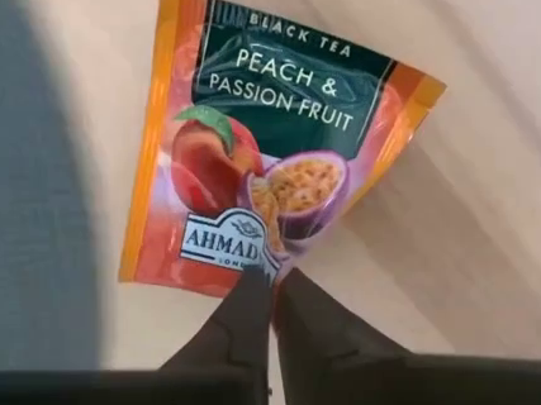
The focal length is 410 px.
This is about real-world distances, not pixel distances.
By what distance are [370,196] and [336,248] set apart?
0.058ft

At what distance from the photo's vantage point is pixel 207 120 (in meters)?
0.10

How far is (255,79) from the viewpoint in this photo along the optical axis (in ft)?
0.32

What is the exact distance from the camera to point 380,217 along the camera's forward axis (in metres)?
0.12

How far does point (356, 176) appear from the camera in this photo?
103 millimetres

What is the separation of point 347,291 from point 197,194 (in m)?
0.06

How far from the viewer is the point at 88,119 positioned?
118 millimetres

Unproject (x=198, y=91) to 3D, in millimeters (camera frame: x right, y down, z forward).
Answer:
(-18, -27, 98)

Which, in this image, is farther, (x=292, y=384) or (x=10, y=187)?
(x=10, y=187)

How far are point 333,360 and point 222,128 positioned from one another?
0.06 metres

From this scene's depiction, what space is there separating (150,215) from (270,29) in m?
0.05

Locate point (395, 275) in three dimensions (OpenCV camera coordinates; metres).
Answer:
(0.036, 0.021, 0.122)

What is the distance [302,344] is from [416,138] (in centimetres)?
6.7

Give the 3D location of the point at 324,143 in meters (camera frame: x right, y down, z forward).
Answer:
(0.013, -0.014, 0.100)

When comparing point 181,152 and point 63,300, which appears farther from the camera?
point 63,300

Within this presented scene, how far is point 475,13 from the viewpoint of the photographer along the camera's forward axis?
105mm

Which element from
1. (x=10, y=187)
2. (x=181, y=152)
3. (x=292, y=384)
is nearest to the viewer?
(x=292, y=384)

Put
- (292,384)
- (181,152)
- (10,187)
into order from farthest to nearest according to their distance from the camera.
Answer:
(10,187), (181,152), (292,384)

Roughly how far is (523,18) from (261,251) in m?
0.08

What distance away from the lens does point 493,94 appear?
0.358 feet

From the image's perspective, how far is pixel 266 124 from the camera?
9.9cm

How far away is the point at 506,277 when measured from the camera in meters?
0.12
